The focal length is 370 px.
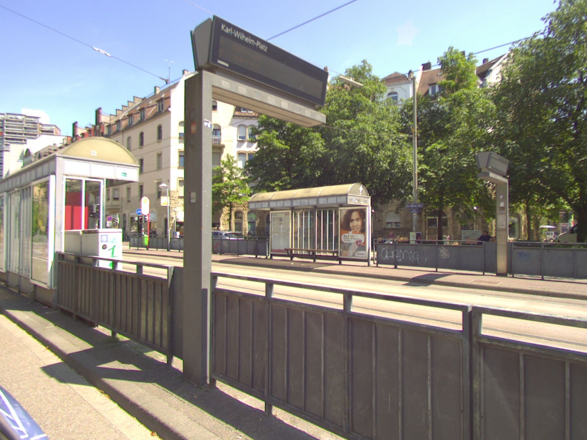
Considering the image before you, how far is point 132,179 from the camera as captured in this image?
729cm

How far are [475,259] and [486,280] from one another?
5.15 feet

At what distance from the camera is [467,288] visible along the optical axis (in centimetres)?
896

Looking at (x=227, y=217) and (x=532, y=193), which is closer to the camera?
(x=532, y=193)

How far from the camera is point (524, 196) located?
18.7 m

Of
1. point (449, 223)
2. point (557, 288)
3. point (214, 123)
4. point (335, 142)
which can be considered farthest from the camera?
point (449, 223)

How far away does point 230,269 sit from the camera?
1470 centimetres

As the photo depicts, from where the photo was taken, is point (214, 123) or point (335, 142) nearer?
point (214, 123)

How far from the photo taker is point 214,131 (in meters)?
3.27

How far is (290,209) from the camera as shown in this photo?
16054 millimetres

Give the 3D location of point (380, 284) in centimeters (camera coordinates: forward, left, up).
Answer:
(1019, -240, -170)

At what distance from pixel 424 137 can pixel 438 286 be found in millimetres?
19402

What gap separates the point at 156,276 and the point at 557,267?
37.5 feet

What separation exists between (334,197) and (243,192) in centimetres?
2975

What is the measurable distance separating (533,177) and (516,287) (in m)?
12.6

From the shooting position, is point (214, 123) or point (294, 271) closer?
point (214, 123)

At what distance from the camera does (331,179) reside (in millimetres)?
27934

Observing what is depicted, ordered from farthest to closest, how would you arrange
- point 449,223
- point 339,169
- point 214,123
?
point 449,223 → point 339,169 → point 214,123

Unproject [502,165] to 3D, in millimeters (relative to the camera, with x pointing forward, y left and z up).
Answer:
(9786, -5566, 1412)

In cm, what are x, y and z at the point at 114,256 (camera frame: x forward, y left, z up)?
(530, 250, -49)

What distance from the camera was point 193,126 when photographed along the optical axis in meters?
3.35

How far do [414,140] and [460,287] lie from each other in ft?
62.0

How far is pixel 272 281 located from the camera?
34.9 feet
